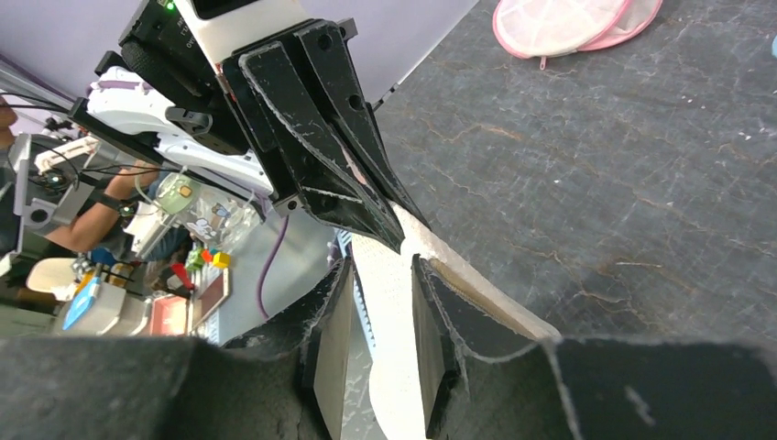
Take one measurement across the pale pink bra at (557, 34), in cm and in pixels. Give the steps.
True size ≈ 15.6 cm
Opposite edges: (495, 34), (637, 34)
Size in pixels = 637 − 495 = 142 px
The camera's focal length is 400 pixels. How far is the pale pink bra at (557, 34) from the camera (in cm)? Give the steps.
Depth = focal length × true size / size in pixels = 400 × 15.6 / 142 = 43.9 cm
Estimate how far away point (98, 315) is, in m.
2.385
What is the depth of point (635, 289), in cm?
32.8
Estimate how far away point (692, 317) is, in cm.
29.5
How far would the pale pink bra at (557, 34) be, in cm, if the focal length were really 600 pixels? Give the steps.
Depth = focal length × true size / size in pixels = 600 × 15.6 / 142 = 65.9 cm
